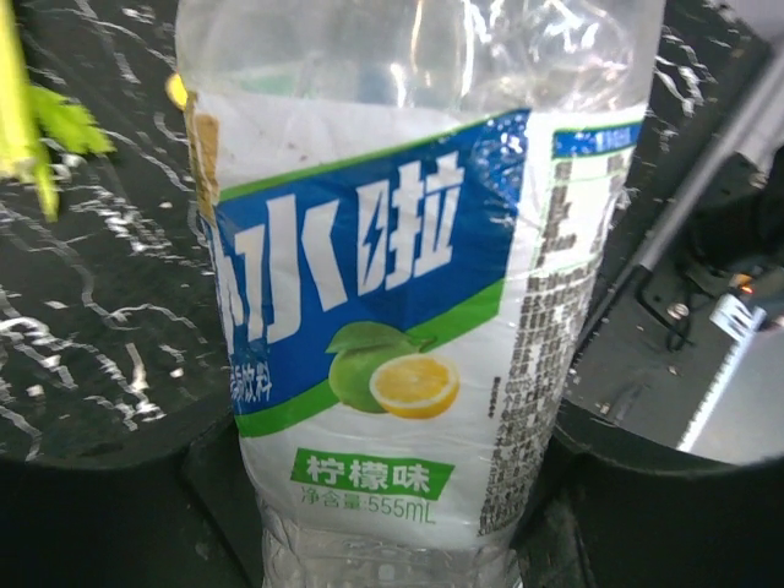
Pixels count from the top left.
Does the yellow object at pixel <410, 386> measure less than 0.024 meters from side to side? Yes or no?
yes

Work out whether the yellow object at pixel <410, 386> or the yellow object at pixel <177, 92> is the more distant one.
the yellow object at pixel <177, 92>

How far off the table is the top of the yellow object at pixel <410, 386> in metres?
0.308 meters

